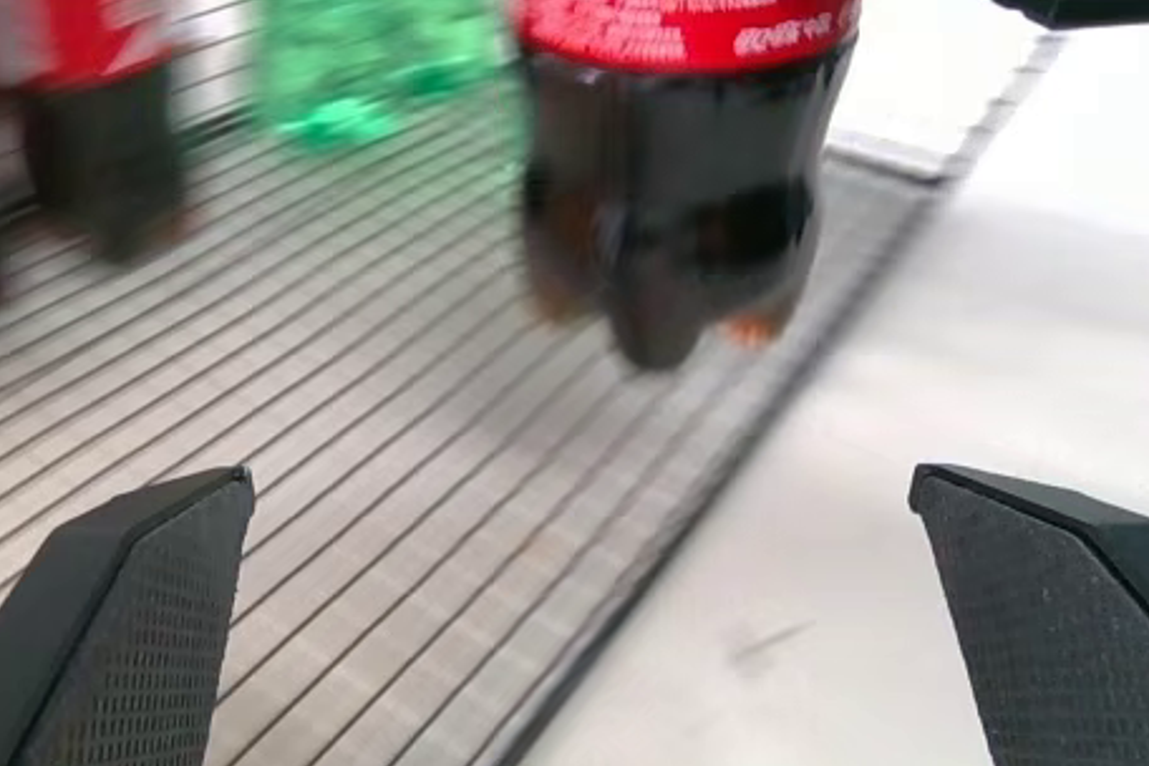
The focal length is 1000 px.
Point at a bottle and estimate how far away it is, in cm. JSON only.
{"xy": [686, 28], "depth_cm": 16.0}
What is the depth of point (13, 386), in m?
0.28
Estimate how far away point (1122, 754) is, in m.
0.07
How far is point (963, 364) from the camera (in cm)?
30.5
